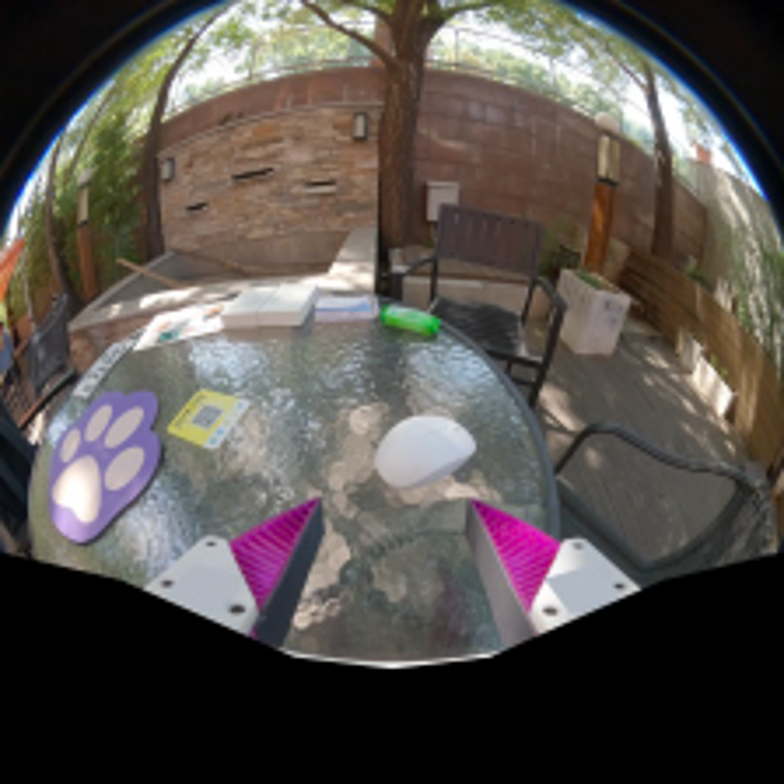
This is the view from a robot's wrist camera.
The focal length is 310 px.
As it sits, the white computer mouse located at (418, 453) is 3.8 cm tall.
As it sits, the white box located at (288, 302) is 3.0 cm tall.
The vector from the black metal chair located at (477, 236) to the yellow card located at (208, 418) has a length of 128.1 cm.
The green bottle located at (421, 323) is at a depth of 46.3 cm.
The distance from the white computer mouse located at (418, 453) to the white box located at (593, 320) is 210.2 cm.
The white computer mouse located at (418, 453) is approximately 5.5 cm in width.
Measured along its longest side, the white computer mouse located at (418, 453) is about 8.1 cm.
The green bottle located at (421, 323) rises 2.4 cm from the tabletop.
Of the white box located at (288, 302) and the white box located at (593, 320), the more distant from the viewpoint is the white box located at (593, 320).
